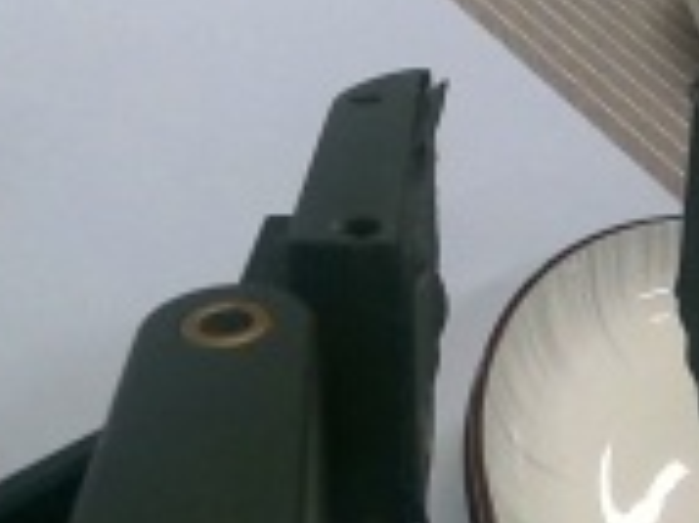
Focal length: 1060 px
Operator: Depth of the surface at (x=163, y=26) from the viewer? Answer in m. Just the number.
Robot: 0.373
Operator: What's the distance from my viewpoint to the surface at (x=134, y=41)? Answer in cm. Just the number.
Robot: 36.4
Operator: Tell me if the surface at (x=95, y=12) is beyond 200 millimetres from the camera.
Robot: yep
